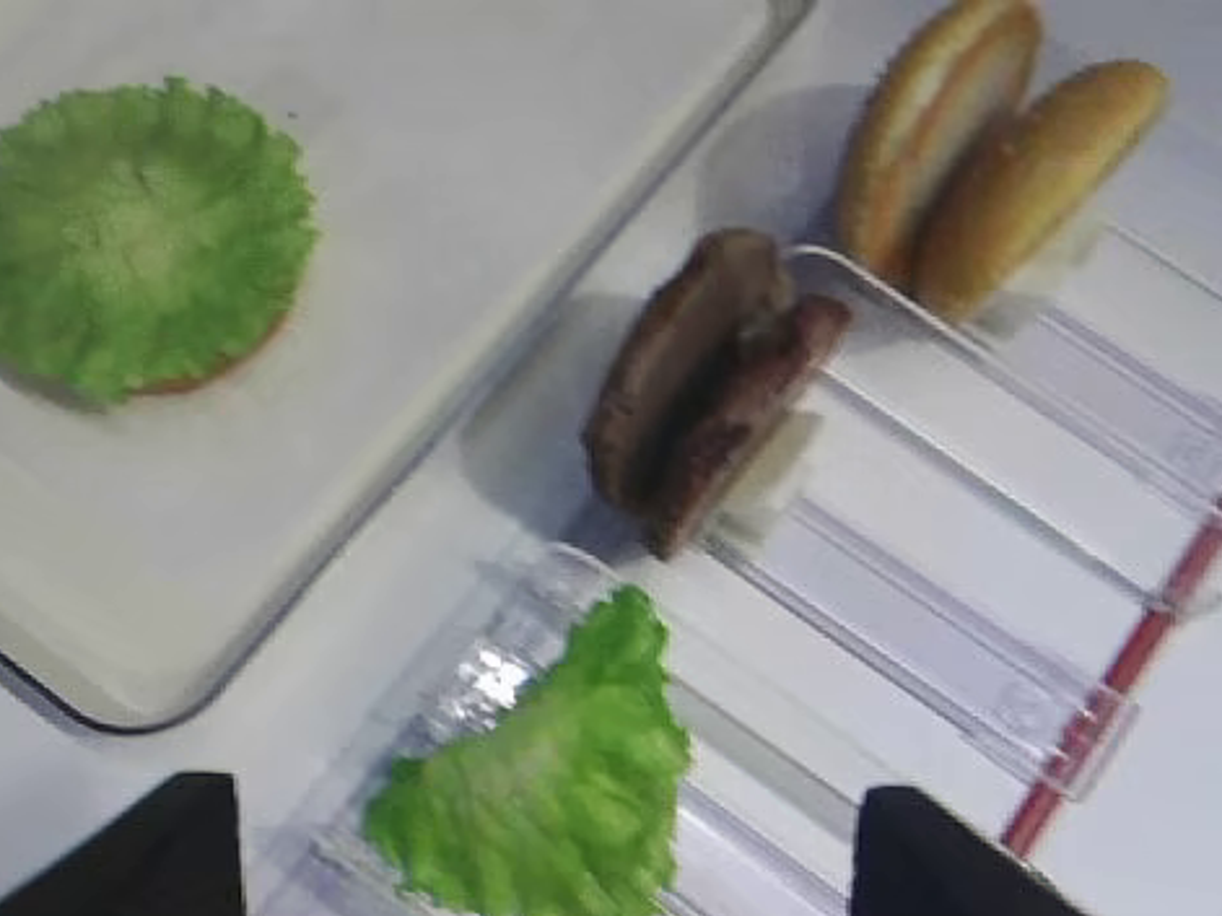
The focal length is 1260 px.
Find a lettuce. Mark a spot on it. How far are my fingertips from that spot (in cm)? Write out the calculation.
Where the fingertips would meet: pixel (560, 843), depth ≈ 12.2 cm
Lettuce: pixel (533, 823), depth ≈ 34.0 cm
Forward = object depth - fingertip depth = 34.0 - 12.2 = 21.8 cm
Right of the fingertips ≈ -0.8 cm
Down from the fingertips ≈ 3.9 cm
Straight-line distance = √(forward² + right² + down²) = √(21.8² + (-0.8)² + 3.9²) = 22.2 cm
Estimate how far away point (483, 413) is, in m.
0.428
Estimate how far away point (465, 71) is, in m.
0.459
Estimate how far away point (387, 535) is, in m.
0.414
